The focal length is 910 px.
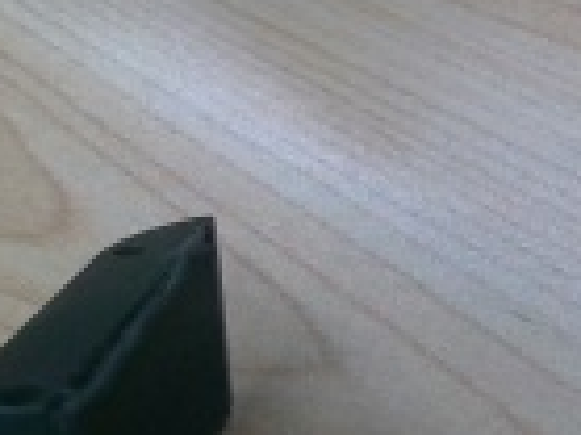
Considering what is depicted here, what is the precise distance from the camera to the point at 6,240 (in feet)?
0.428

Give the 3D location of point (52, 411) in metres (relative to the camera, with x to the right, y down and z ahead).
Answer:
(-0.016, 0.013, 0.066)

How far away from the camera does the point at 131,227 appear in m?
0.130

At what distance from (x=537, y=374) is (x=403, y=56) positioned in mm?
51

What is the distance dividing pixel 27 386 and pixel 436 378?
55 millimetres

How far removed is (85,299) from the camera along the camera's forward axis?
8.1cm

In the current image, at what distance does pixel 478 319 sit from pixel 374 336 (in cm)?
1.3

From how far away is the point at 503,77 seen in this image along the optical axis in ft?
0.417

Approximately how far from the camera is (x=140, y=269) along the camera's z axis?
0.085 meters

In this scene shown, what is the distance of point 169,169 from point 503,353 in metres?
0.052

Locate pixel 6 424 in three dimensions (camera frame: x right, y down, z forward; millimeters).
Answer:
(-19, 14, 66)

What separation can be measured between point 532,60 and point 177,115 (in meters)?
0.051

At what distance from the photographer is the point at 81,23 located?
0.475 ft

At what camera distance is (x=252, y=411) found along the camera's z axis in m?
0.115

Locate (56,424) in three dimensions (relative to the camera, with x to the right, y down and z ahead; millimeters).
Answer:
(-15, 14, 66)

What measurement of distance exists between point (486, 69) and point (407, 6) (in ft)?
0.055

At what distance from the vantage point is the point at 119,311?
3.09 inches

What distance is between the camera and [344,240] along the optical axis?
12.0 cm
